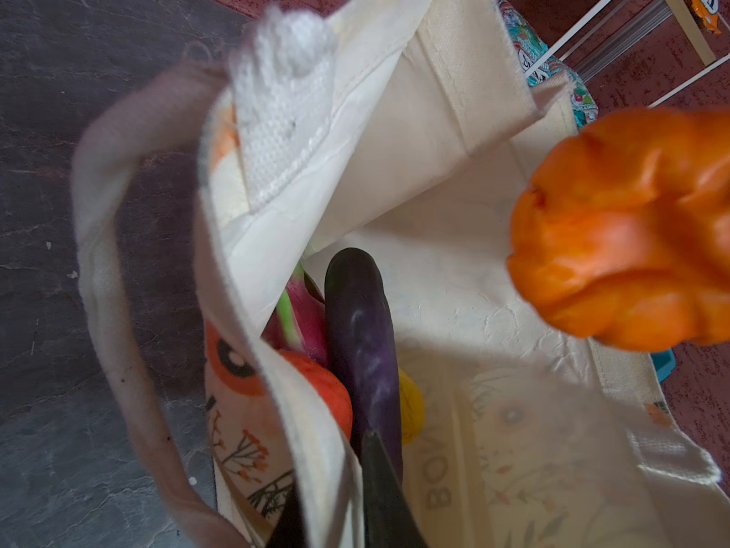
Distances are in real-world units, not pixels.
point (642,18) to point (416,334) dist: 83.8 centimetres
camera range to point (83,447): 20.8 centimetres
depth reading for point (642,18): 66.5 centimetres
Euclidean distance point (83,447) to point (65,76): 32.1 centimetres
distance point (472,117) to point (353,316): 13.3 centimetres
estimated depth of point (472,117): 12.8 centimetres
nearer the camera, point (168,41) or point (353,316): point (353,316)
